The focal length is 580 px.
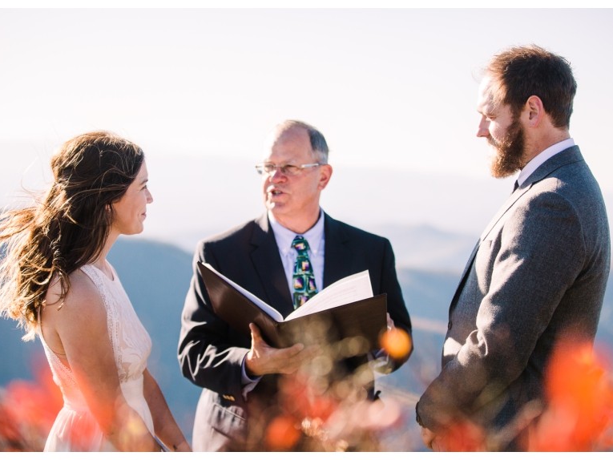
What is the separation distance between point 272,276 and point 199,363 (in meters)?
0.57

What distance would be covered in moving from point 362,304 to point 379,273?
1070mm

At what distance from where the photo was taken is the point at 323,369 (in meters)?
2.77

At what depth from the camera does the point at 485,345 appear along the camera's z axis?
215 cm

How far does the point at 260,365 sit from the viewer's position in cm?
253

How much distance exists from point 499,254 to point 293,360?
3.12 feet

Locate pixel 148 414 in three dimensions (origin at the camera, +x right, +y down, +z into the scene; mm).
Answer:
(-721, 844, 2647)

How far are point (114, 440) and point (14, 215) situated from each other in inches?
40.2

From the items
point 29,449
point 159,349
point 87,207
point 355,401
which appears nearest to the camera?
point 29,449

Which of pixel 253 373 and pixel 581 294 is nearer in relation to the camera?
pixel 581 294

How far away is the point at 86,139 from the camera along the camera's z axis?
7.89ft

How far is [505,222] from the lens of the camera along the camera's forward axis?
7.54 feet

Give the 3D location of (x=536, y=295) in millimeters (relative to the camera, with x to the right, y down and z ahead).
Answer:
(839, 238, 2100)

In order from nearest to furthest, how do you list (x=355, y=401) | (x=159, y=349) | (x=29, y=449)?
(x=29, y=449) → (x=355, y=401) → (x=159, y=349)

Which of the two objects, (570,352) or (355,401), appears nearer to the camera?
(570,352)

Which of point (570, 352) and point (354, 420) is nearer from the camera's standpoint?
point (570, 352)

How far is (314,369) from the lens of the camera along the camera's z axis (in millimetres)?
2750

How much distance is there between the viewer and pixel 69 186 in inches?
91.6

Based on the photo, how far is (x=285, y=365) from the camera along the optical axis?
248cm

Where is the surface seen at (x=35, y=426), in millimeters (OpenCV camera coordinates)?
(-1010, 734, 2163)

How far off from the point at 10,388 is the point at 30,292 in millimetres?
2833

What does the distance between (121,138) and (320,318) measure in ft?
3.78

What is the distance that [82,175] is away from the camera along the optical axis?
2362mm
